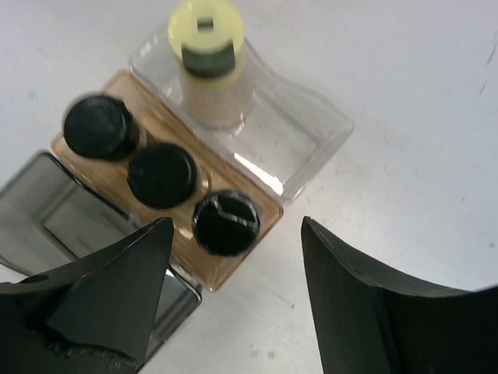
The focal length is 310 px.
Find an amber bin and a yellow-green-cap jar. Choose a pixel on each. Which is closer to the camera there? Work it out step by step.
Amber bin: at (212, 270), depth ≈ 21.9 cm
Yellow-green-cap jar: at (206, 27), depth ≈ 18.2 cm
Depths: 18.2 < 21.9
Closer to the camera: yellow-green-cap jar
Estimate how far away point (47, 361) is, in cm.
6.2
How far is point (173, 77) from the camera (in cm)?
29.0
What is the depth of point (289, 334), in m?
0.280
